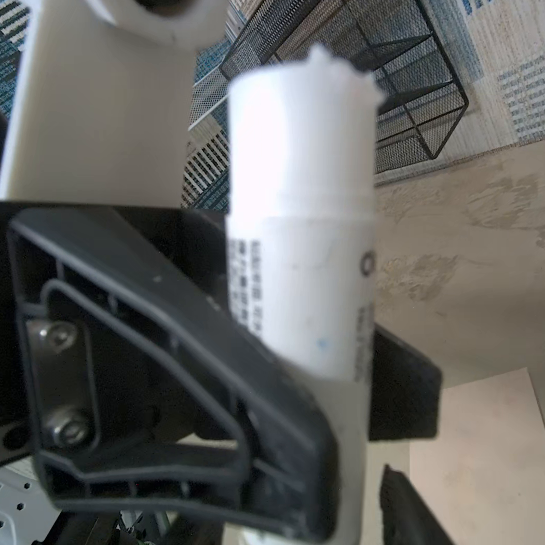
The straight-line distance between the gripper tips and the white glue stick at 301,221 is 7cm.
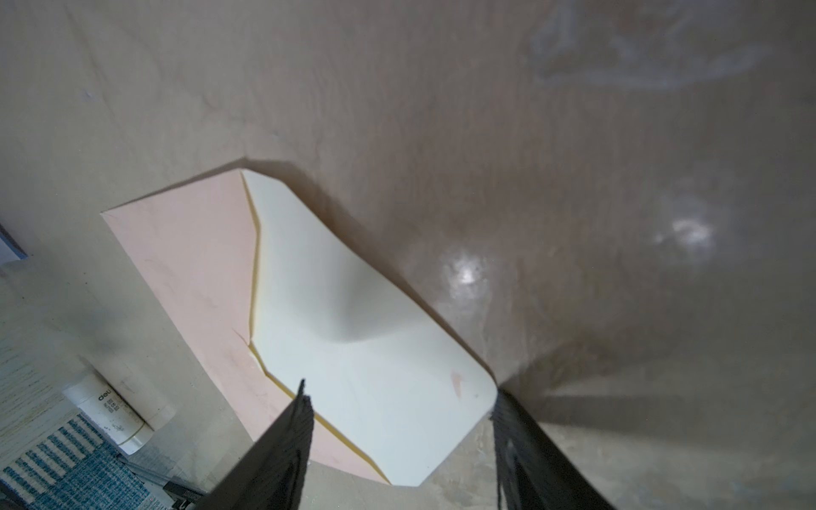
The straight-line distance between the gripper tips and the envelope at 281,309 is 6cm.
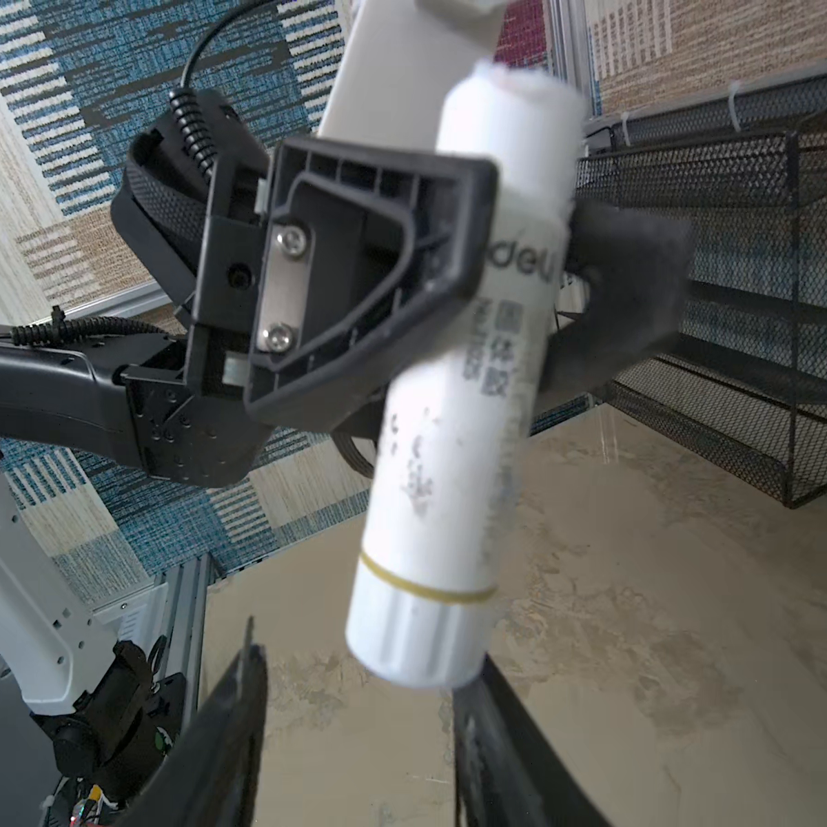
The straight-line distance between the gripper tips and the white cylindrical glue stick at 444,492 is 5cm.
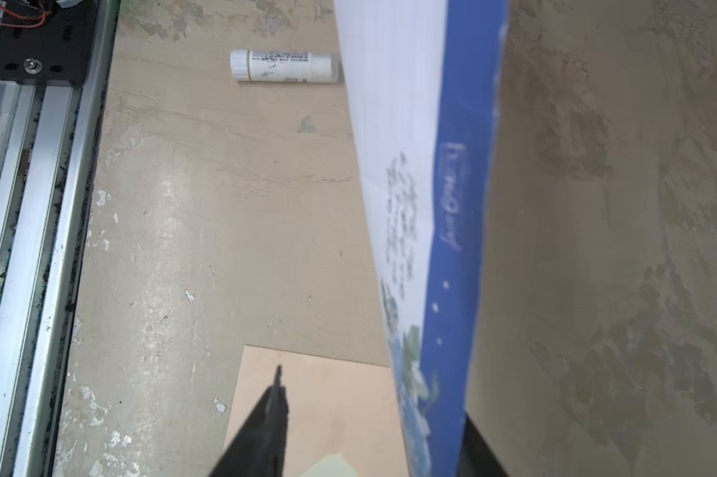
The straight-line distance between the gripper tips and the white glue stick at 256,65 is 30cm.
